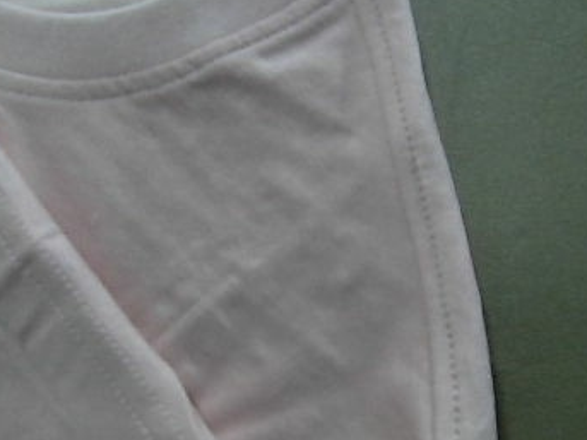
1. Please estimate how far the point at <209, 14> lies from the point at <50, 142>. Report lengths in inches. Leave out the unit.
1.9
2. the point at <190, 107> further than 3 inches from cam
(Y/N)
Y
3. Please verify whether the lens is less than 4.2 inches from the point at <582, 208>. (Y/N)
N
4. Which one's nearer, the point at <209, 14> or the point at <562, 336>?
point at <562, 336>
